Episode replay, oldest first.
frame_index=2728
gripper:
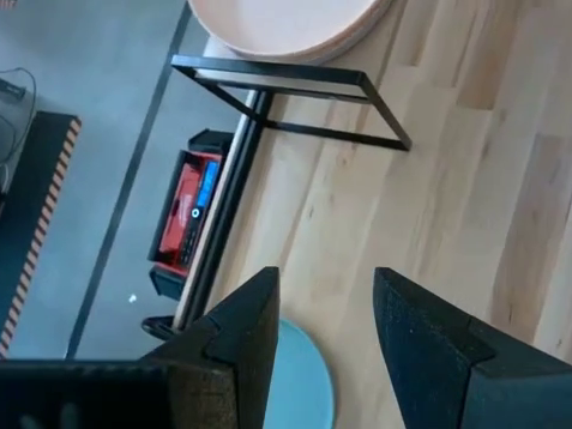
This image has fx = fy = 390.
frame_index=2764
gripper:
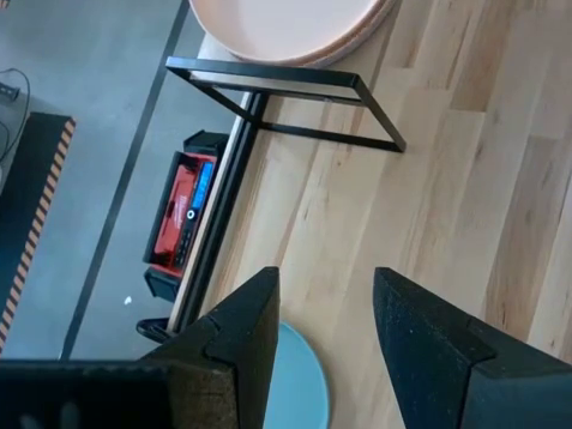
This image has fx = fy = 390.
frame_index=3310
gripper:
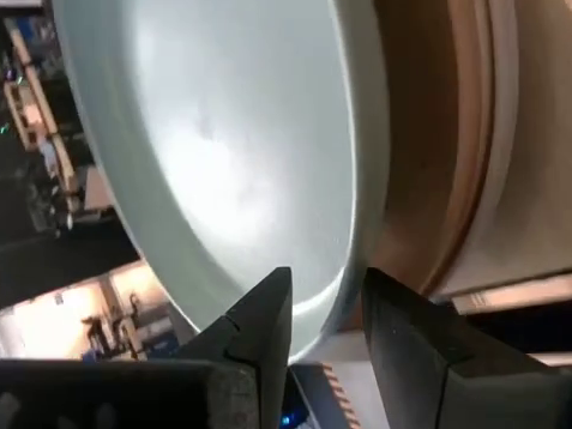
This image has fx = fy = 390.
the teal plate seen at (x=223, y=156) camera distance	17.9 cm
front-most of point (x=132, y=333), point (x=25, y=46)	point (x=132, y=333)
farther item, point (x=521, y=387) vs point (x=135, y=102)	point (x=135, y=102)
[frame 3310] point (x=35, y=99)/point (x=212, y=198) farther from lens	point (x=35, y=99)
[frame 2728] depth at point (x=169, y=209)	118.4 cm
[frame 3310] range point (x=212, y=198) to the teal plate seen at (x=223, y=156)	2.6 cm
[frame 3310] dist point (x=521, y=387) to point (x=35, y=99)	381.4 cm
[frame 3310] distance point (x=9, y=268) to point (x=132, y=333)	129.8 cm
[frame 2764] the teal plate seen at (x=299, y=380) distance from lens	43.4 cm
